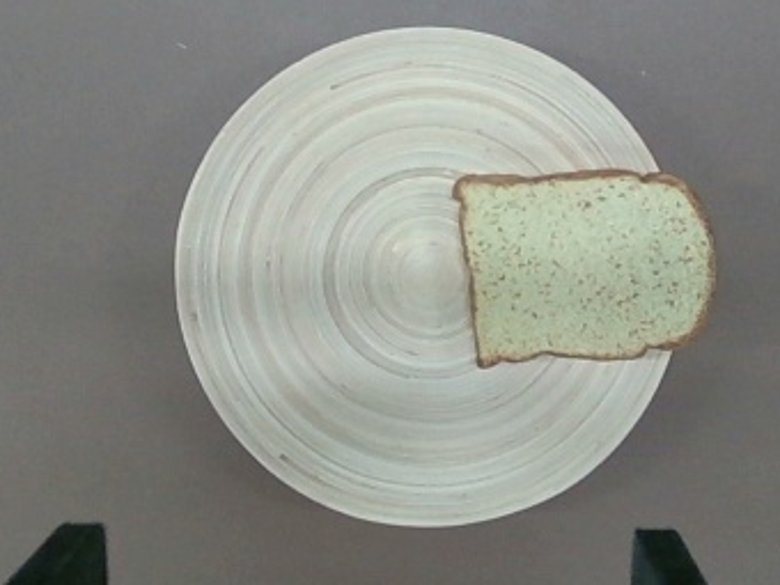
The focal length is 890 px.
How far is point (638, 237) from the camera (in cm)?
49.8
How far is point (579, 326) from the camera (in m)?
0.518
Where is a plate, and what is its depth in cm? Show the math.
Pixel: (322, 278)
Edge pixels: (401, 31), (437, 525)
Apparent span = √((437 - 401)² + (525 - 31)²) = 495 px
Actual span ≈ 30.3 cm
Depth = focal length × actual span / apparent span = 890 × 30.3 / 495 = 54.5 cm
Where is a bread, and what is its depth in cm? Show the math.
Pixel: (593, 267)
Edge pixels: (468, 271), (711, 259)
Apparent span = √((711 - 468)² + (271 - 259)²) = 243 px
Actual span ≈ 13.9 cm
Depth = focal length × actual span / apparent span = 890 × 13.9 / 243 = 50.9 cm
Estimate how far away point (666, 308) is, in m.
0.500
